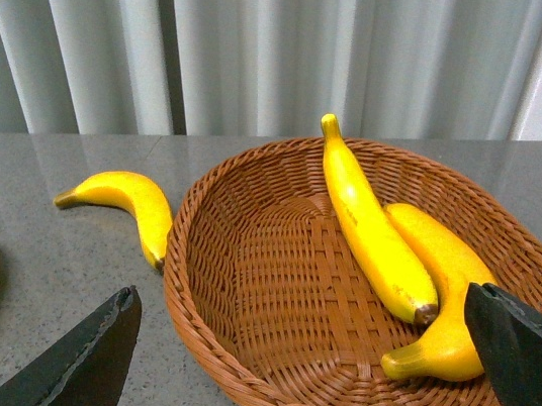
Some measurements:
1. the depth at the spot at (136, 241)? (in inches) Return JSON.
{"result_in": 15.1}
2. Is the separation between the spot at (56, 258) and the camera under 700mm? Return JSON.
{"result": true}
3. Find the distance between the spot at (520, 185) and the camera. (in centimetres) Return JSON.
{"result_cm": 51.9}
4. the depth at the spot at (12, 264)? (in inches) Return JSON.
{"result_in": 13.8}
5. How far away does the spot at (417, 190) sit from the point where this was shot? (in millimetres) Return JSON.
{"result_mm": 403}
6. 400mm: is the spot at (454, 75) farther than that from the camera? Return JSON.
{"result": true}
